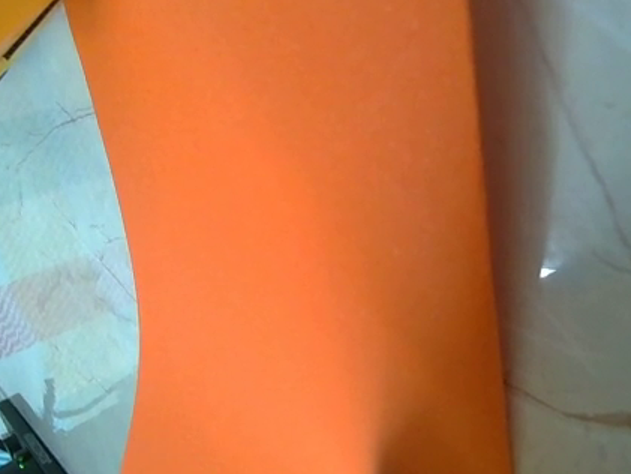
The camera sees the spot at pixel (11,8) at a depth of 0.09 metres.
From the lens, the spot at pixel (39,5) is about 0.10 metres away.
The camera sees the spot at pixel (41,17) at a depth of 0.10 metres.
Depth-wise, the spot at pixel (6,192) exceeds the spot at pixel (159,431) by 0.04 metres.
